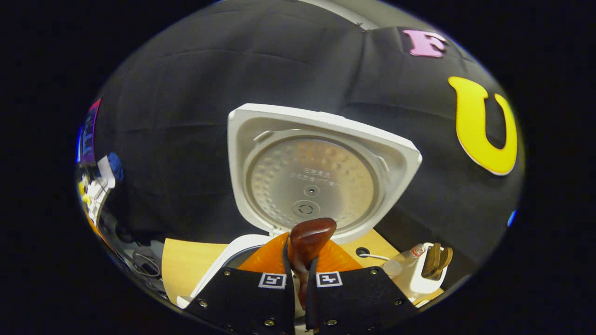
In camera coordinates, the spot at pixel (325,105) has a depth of 55.6 centimeters.
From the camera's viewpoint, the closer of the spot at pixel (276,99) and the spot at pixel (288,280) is the spot at pixel (288,280).
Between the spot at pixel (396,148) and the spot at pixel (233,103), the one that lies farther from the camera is the spot at pixel (233,103).
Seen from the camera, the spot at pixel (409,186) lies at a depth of 38.4 centimeters.
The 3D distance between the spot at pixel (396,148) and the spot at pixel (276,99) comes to 74.8 centimeters.
